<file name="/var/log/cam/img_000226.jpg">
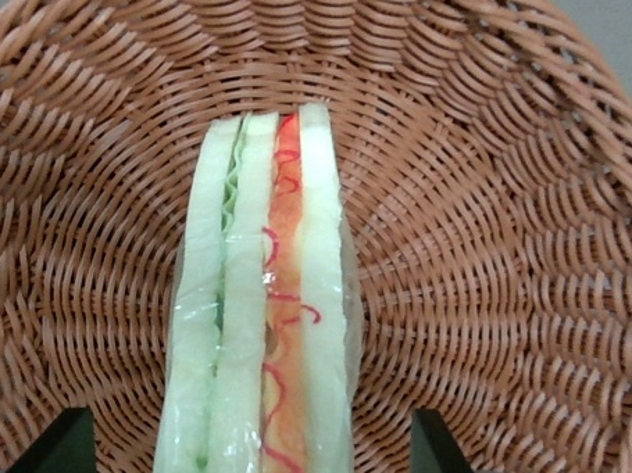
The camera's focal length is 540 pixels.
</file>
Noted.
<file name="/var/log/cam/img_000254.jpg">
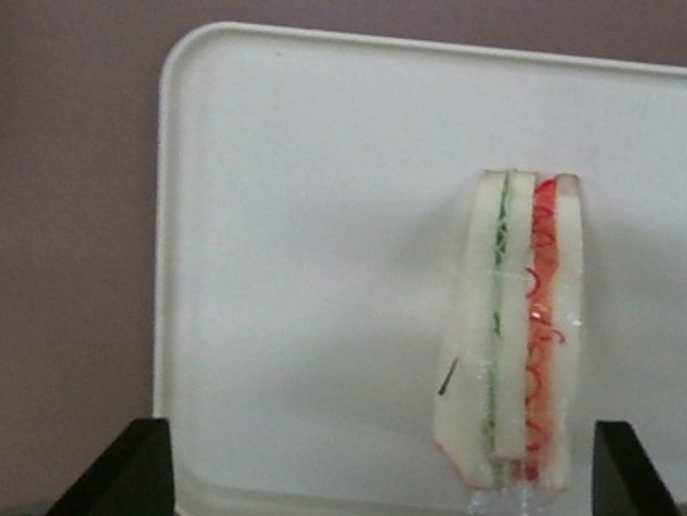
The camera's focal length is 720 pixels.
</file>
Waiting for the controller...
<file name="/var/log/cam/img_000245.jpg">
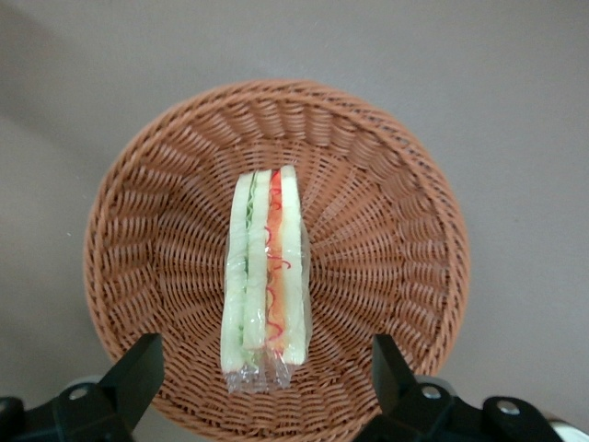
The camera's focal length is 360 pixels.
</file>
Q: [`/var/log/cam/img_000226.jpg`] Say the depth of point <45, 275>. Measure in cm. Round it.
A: 23
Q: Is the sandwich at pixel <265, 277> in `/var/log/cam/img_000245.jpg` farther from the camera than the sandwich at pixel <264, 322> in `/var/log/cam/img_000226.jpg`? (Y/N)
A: Y
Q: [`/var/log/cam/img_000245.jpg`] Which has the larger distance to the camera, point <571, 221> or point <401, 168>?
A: point <571, 221>
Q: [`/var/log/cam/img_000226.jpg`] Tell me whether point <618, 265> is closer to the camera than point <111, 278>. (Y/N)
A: Y
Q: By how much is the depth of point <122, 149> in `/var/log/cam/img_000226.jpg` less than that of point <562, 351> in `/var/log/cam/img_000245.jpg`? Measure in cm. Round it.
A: 11
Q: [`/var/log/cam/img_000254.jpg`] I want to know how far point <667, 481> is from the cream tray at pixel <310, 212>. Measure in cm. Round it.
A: 24
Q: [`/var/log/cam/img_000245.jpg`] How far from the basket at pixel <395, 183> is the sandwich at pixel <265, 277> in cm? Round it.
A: 13
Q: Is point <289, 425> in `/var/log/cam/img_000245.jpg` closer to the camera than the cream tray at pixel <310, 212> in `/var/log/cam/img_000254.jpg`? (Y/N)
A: Y
